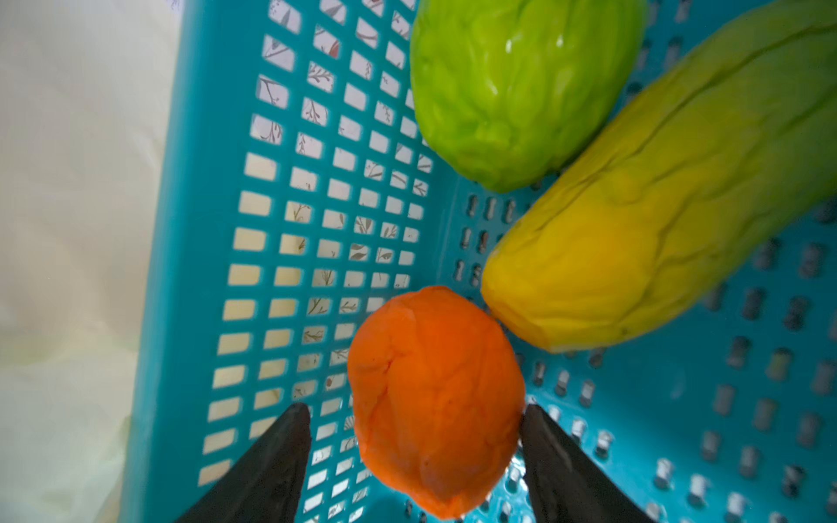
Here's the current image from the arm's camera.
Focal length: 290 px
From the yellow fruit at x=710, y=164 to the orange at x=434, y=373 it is 3 in.
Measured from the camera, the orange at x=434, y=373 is 3 in away.
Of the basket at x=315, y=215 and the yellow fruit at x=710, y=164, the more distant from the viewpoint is the basket.
